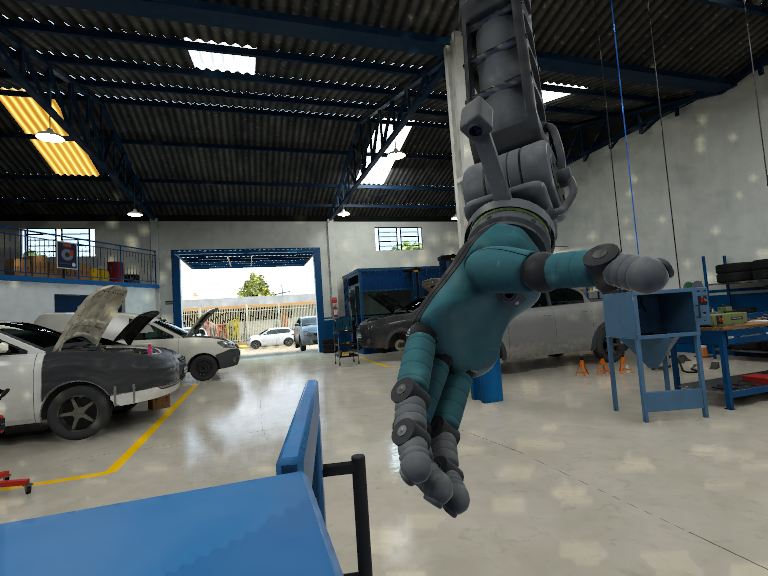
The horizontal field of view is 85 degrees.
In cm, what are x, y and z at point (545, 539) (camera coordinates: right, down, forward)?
(88.6, 138.0, 230.2)

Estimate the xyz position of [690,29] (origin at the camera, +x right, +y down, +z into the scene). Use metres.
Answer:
(5.040, -4.251, 6.898)

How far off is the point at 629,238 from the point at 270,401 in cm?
933.2

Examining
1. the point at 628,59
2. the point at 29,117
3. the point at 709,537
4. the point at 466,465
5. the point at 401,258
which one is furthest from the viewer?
the point at 401,258

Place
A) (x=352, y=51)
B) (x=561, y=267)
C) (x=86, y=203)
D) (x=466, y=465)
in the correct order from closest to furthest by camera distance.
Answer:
1. (x=561, y=267)
2. (x=466, y=465)
3. (x=352, y=51)
4. (x=86, y=203)

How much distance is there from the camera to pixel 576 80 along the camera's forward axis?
26.790 feet

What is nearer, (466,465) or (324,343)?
(466,465)

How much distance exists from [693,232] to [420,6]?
7.409 metres

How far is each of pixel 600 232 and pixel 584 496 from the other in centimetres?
1013.9

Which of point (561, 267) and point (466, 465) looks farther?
point (466, 465)

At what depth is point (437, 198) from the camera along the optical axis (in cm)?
1672.9

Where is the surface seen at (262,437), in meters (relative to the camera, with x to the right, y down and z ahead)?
(-1.373, 1.689, 4.740)

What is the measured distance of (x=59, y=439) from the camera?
528.8cm

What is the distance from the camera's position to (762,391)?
15.514ft

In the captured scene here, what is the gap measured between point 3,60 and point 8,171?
7.973 metres

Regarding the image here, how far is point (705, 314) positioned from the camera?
4.403 m

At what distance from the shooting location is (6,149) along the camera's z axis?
10.980 m

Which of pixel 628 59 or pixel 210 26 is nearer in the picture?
pixel 210 26

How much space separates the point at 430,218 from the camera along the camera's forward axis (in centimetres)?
1799.9

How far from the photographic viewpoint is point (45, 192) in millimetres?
12898

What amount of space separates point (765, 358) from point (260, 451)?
9.027 metres

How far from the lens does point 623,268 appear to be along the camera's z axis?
0.187 meters

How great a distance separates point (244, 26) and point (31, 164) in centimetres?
995.6
